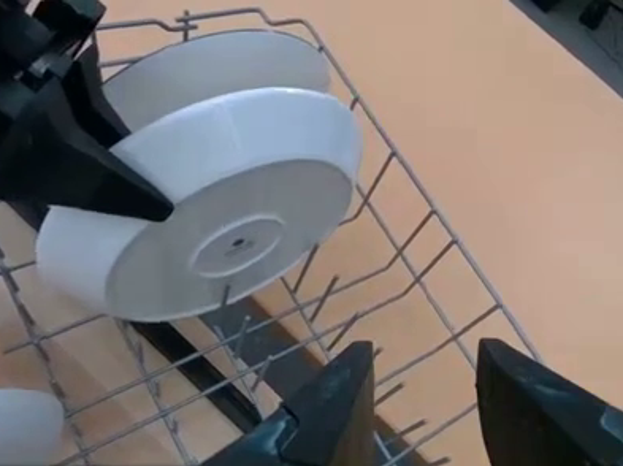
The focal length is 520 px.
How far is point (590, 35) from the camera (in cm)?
220.9
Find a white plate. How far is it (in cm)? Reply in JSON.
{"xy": [251, 157], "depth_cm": 25.6}
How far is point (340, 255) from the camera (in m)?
0.558
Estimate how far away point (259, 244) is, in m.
0.330
